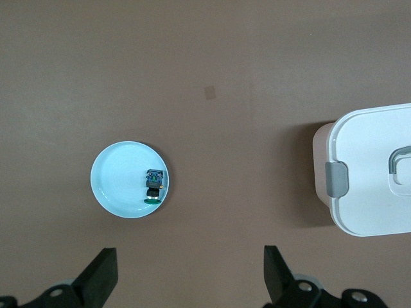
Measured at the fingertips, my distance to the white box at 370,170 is 41 cm.
